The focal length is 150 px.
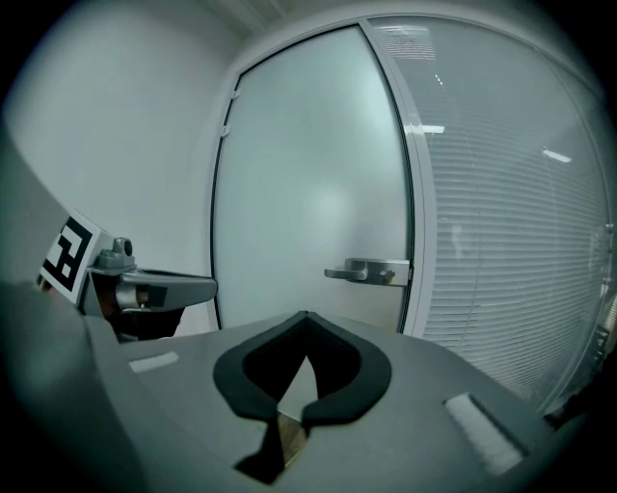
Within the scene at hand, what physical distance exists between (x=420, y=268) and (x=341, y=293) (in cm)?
21.8

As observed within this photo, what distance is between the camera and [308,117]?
1.405ft

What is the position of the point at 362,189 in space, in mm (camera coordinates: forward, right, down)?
(365, 141, -149)

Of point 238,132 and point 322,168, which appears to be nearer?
point 322,168

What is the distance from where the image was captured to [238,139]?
2.058 ft

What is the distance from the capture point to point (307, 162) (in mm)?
439

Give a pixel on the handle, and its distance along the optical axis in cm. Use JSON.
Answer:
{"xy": [371, 272], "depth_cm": 34.5}

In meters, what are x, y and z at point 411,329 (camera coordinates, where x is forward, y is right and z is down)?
(0.295, 0.259, 0.218)

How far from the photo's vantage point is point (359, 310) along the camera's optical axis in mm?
379

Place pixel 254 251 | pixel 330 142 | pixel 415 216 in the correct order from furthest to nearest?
pixel 254 251
pixel 330 142
pixel 415 216

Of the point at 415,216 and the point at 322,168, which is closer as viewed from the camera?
the point at 415,216

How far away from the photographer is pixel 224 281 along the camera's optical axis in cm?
69.5

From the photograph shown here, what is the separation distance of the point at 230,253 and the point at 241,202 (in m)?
0.25

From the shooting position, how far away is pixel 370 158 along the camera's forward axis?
0.35m

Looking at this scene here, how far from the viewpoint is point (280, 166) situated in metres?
0.49

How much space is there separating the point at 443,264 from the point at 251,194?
683 mm

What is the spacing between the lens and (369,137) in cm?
34.1

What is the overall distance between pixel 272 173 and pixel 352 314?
0.55 m
